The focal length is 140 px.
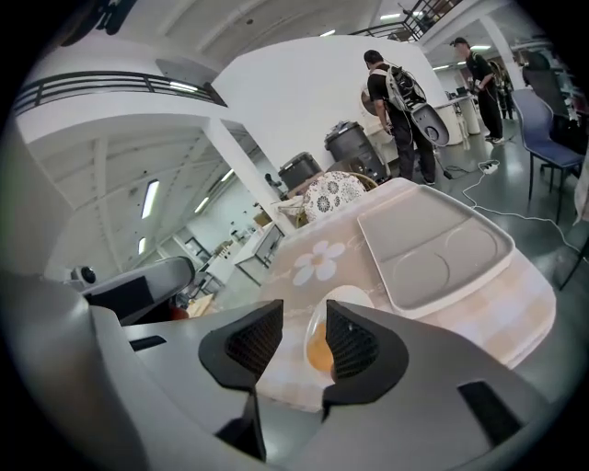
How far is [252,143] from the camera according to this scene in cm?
390.3

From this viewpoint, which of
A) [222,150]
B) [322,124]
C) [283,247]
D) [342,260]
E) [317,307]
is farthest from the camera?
[322,124]

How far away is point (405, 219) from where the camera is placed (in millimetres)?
280

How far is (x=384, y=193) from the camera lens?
444mm

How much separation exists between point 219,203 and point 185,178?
2000 millimetres

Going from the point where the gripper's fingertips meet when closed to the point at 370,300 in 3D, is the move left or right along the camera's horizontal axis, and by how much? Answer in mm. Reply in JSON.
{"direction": "right", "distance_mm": 121}

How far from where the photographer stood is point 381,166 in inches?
64.95

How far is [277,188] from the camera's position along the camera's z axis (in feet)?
13.109

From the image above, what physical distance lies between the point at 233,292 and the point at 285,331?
9.776 ft

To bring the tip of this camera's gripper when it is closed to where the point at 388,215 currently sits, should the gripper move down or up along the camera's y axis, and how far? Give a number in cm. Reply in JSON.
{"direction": "up", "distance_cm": 9.9}

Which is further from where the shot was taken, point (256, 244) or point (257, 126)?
point (257, 126)

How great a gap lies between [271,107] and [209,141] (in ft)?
4.159

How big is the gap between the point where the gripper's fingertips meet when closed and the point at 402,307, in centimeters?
17.1

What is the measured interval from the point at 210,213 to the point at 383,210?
5690 mm

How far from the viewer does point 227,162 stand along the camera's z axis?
5.700 feet

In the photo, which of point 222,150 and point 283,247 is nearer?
point 283,247

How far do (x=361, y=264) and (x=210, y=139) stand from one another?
7.898 feet

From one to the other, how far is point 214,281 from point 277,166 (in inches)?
127.52

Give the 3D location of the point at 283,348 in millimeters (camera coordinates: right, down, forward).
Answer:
(-31, 227, 227)

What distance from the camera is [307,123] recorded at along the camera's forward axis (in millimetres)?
2030

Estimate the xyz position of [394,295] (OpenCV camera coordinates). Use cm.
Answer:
(14.5, 9.6, 17.9)

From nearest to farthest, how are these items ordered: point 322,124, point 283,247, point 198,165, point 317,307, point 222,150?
point 317,307
point 283,247
point 222,150
point 322,124
point 198,165

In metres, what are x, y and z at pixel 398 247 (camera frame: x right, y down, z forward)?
(0.194, 0.029, 0.238)

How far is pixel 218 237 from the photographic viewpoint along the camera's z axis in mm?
4922

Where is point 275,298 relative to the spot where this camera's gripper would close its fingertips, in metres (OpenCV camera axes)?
(-0.061, 0.131, 0.261)

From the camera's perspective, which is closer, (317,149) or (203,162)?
(317,149)

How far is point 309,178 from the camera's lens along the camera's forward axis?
1.881m
